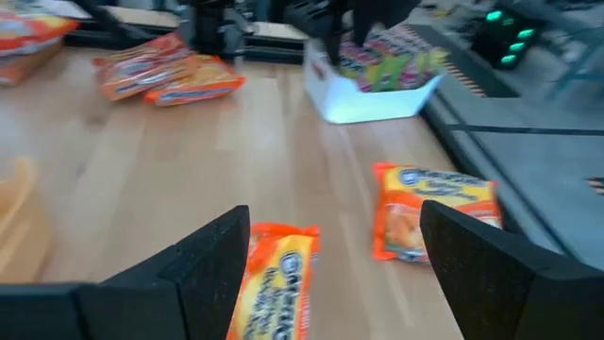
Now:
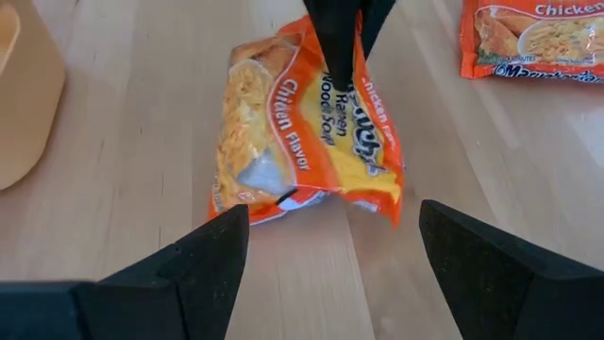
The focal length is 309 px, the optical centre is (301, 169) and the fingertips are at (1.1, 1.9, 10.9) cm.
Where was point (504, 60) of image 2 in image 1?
[404, 250]
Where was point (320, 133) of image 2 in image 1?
[243, 334]
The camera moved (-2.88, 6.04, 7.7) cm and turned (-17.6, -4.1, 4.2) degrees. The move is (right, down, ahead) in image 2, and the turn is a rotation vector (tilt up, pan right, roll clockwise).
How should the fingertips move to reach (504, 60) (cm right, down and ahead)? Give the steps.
Match in image 1: (404, 250)
Lens distortion: small
Without the rotation = (404, 250) rotated by (17.6, 4.1, -4.2) degrees = (428, 146)
Parallax in y = 146 - 60 = 86 px
Pixels from centre = 146 - 169 = -23 px
Depth = (focal length * move down - pixels from centre * move ahead) / parallax = (309 * 6.04 - (-23) * 7.7) / 86 = (1866.36 - (-177.1)) / 86 = 2043.46 / 86 = 23.8 cm
Right of the camera: about 15.8 cm
Down from the camera: about -8.5 cm
From the fingertips = (right, down, depth) - fingertips = (15.8, -8.5, 23.8) - (1.1, 1.9, 10.9) = (14.7, -10.4, 12.9) cm
Between the fingers? no
